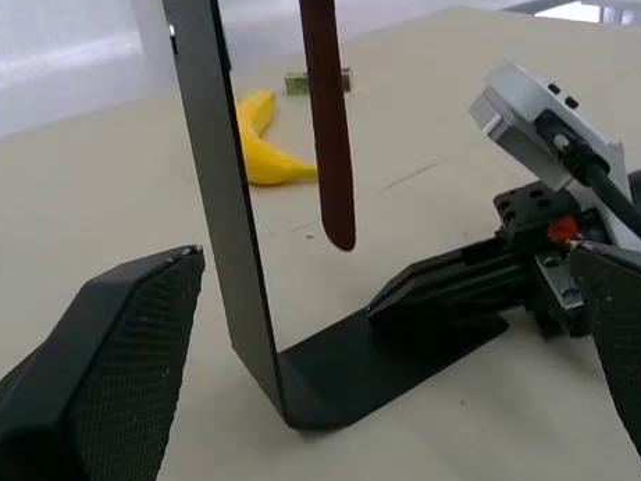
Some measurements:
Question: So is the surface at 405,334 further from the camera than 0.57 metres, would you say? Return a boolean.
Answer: False

